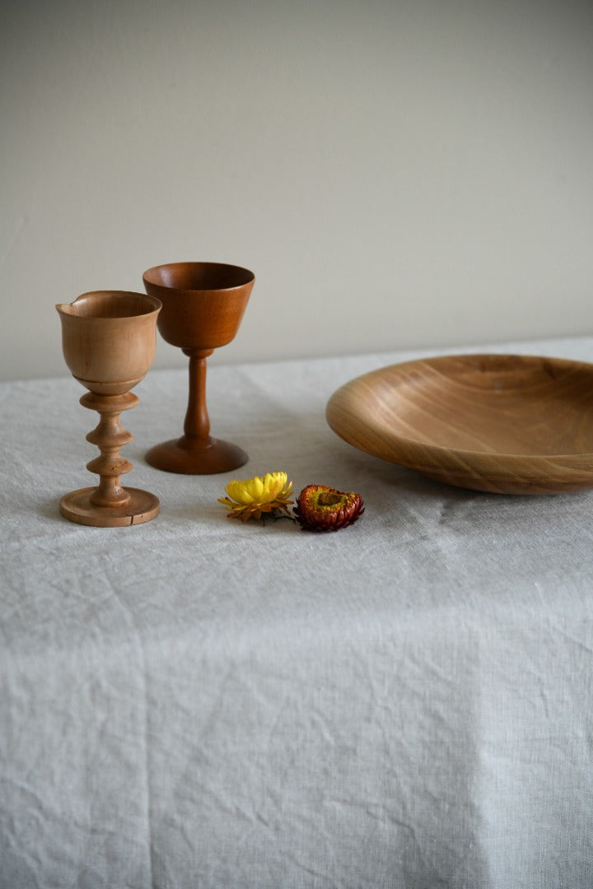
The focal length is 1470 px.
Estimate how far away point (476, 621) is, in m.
0.680
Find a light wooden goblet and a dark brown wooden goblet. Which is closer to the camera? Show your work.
Light wooden goblet: pixel (109, 381), depth ~ 72.1 cm
Dark brown wooden goblet: pixel (198, 337), depth ~ 79.6 cm
Compare the depths: 72.1 < 79.6
Closer to the camera: light wooden goblet
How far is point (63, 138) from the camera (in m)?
0.994
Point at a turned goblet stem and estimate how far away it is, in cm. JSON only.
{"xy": [109, 447], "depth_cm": 74.7}
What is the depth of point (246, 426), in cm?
90.4
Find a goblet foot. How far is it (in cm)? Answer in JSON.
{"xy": [197, 456], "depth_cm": 83.2}
